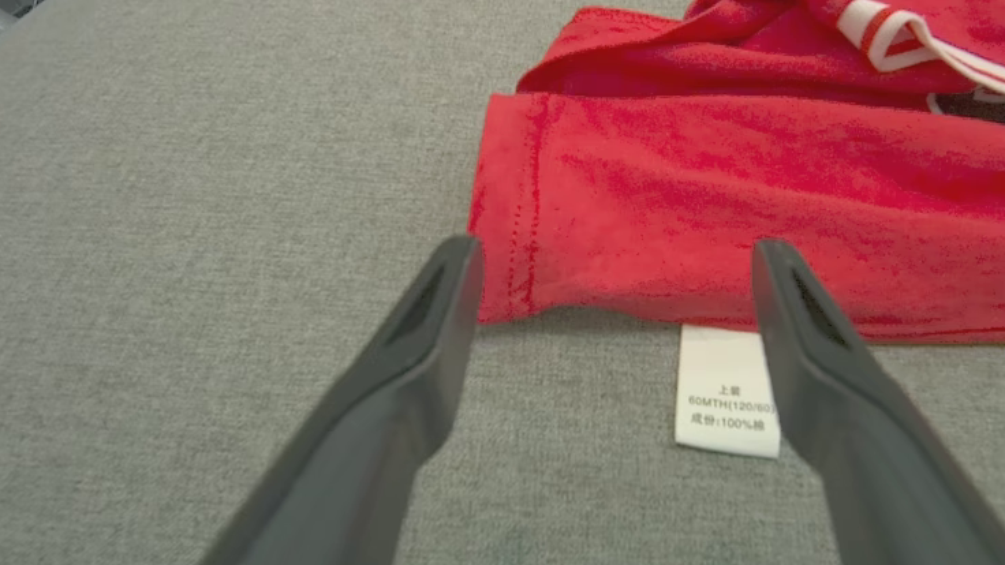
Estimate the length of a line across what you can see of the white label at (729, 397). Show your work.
Physical size ≈ 3.2 cm
Endpoints: (725, 452), (734, 332)
Size in the image = sqrt((734 - 725)^2 + (452 - 332)^2) = 120 px
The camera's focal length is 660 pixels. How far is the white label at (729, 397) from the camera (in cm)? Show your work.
Distance = focal length * physical size / size in the image = 660 * 3.2 / 120 = 17.6 cm
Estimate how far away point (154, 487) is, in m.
0.152
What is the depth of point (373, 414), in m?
0.073
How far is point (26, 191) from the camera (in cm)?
20.6
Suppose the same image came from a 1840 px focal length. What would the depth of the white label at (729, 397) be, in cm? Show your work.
Distance = focal length * physical size / size in the image = 1840 * 3.2 / 120 = 49.1 cm
